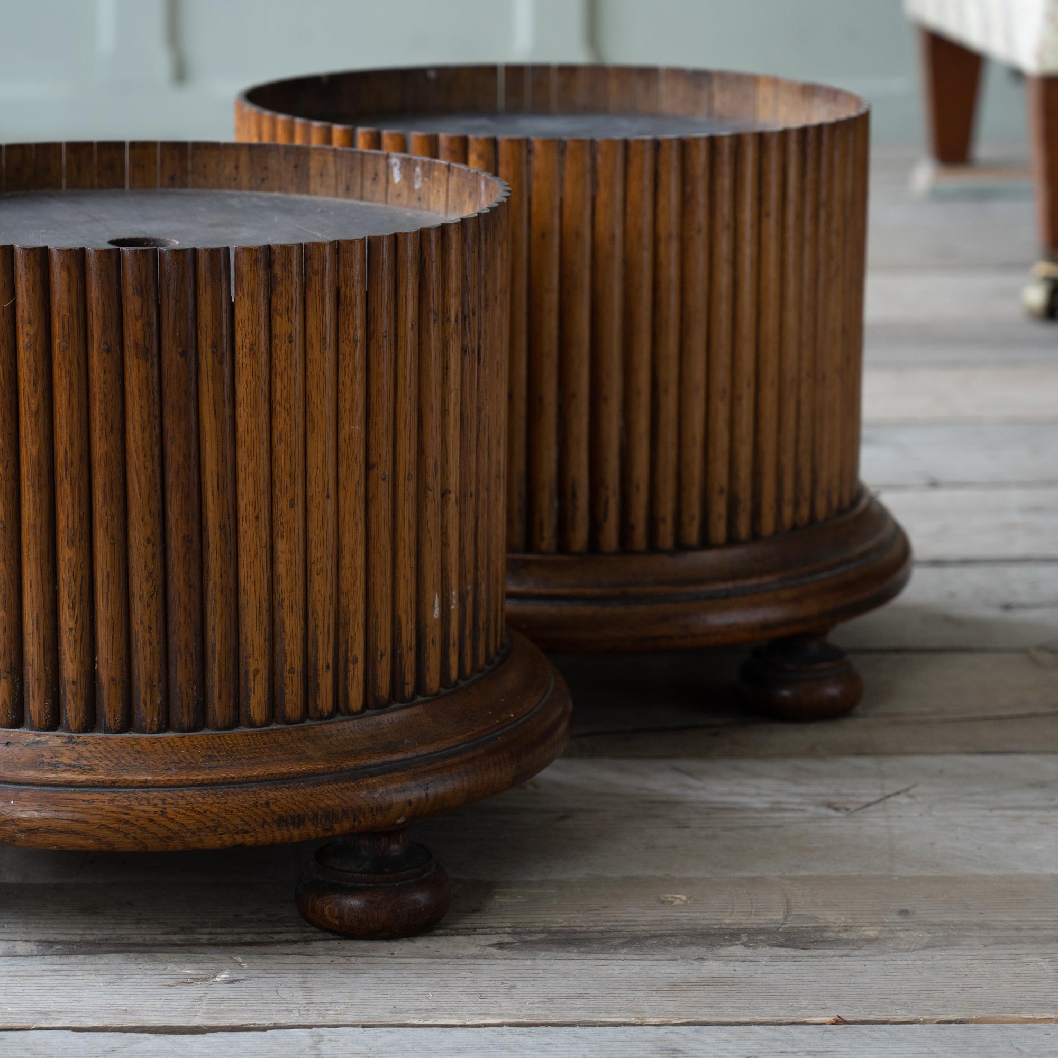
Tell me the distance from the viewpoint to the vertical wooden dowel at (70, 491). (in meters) 1.644 meters
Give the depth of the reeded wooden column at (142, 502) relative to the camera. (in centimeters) 164.5 centimeters
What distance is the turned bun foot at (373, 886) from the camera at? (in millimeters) 1716 millimeters
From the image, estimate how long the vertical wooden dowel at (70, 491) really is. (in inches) 10.7 inches
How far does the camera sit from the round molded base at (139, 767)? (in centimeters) 166.0 centimeters
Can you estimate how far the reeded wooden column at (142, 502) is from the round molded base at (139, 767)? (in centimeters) 15.3 centimeters
